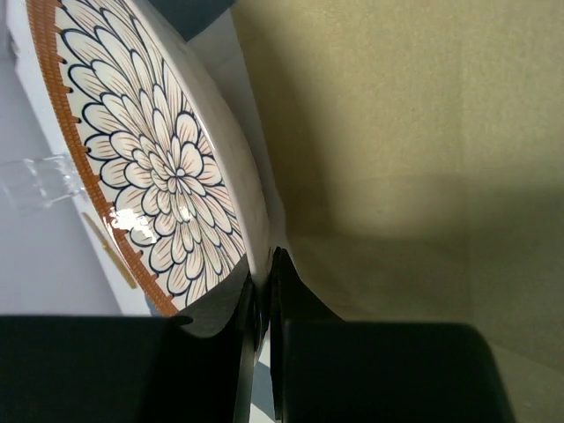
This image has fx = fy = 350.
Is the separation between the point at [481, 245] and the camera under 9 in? Yes.
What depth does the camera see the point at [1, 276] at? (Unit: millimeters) 642 mm.
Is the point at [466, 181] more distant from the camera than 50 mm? Yes.
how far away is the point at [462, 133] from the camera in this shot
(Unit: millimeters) 88 mm.
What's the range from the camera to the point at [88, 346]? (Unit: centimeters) 3.2 cm.
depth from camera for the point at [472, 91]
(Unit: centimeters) 8.3 cm.
